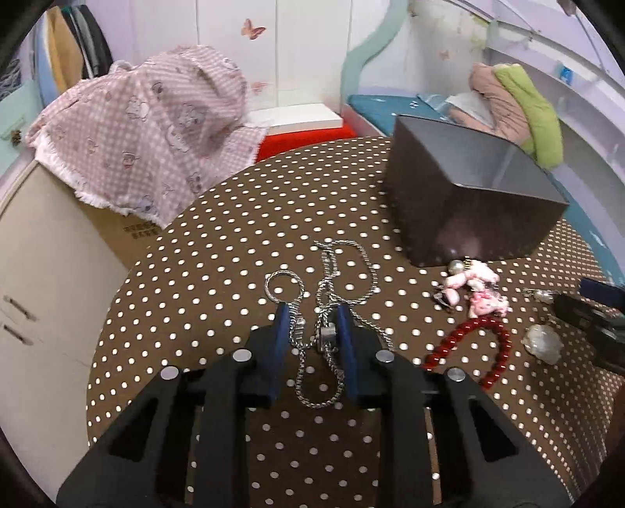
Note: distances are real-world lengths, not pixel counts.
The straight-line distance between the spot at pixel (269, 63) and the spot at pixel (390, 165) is 125 centimetres.
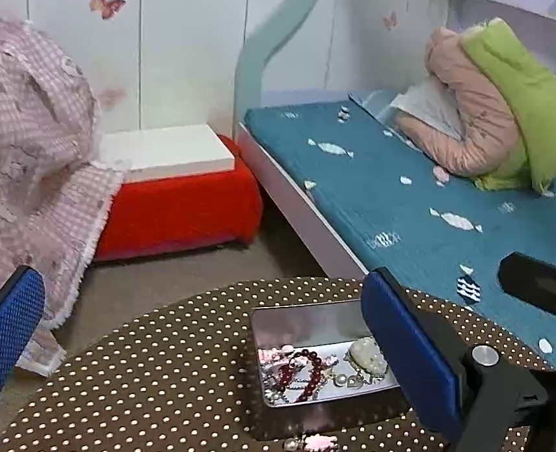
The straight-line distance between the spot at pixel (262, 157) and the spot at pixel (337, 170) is 29 centimetres.
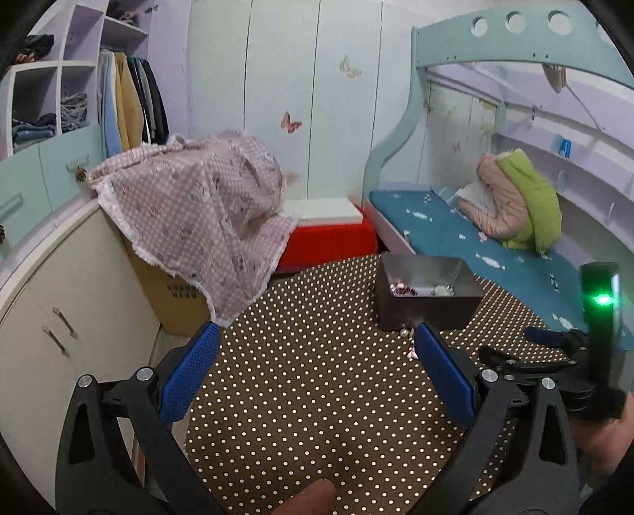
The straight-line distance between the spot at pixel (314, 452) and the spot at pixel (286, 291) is 24 centimetres.
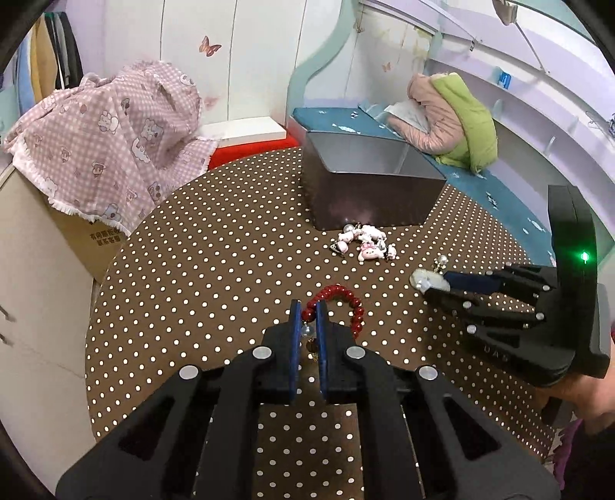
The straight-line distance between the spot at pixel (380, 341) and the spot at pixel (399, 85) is 198 centimetres.
